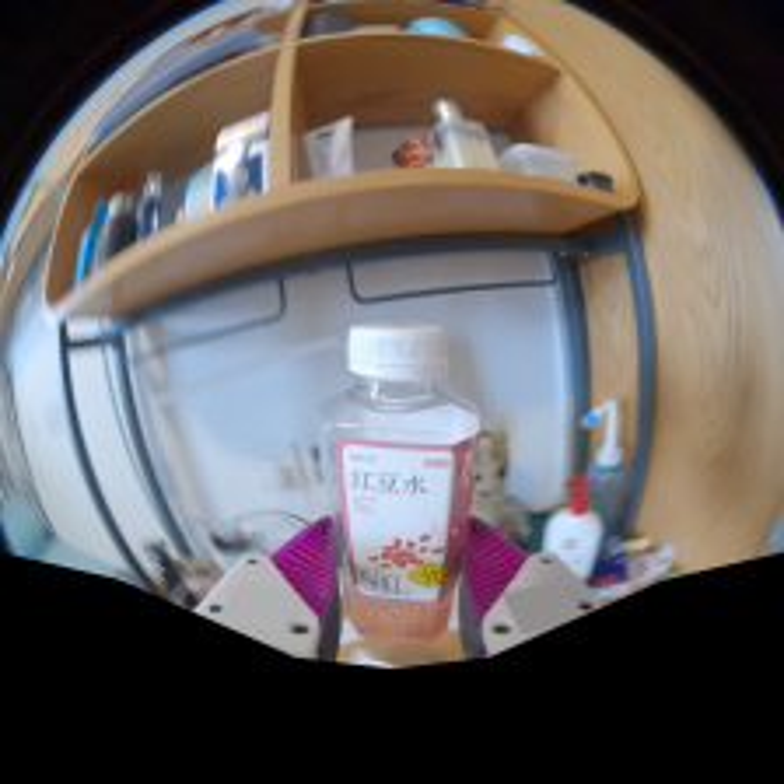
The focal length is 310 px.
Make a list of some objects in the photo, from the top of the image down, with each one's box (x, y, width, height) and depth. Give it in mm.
- clear glass bottle: [430, 98, 70, 74]; 196 mm
- white tube: [304, 116, 50, 62]; 222 mm
- clear plastic container: [500, 144, 78, 38]; 208 mm
- plush toy: [472, 430, 60, 109]; 382 mm

